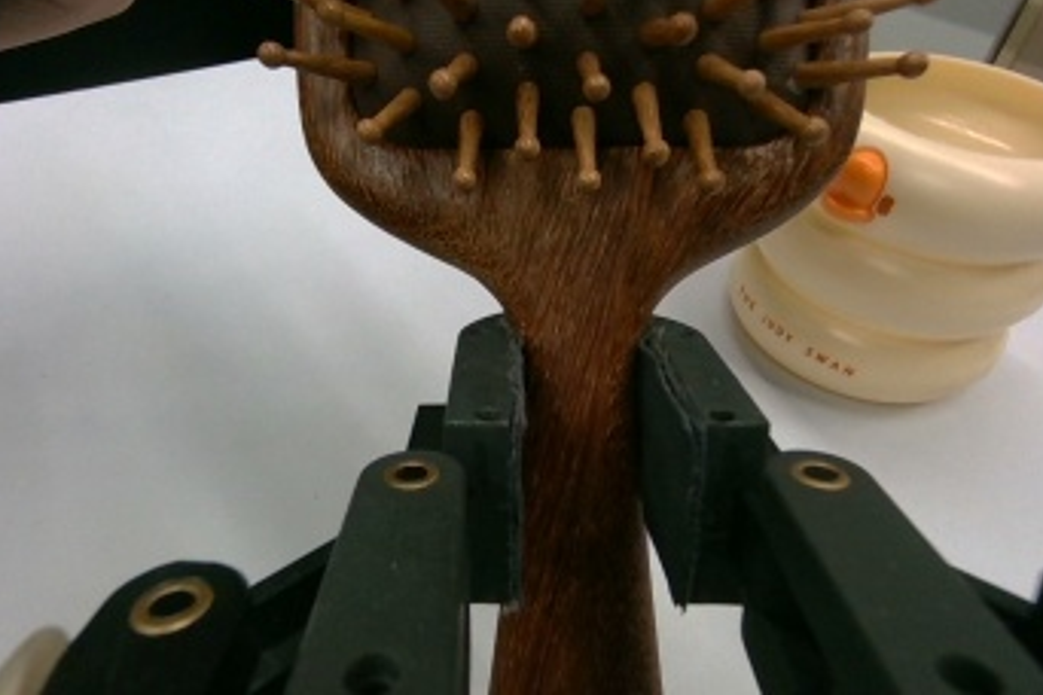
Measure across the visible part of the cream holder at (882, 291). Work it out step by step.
True span ≈ 12.5 cm
Opposite edges: (812, 383), (1041, 87)
Span in the image = √((1041 - 812)² + (383 - 87)²) = 374 px
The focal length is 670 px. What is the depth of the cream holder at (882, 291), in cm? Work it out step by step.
Depth = focal length × true span / span in the image = 670 × 12.5 / 374 = 22.4 cm
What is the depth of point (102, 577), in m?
0.186
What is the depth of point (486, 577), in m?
0.072
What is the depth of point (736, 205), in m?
0.085
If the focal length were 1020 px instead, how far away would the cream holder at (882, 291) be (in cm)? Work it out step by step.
Depth = focal length × true span / span in the image = 1020 × 12.5 / 374 = 34.1 cm
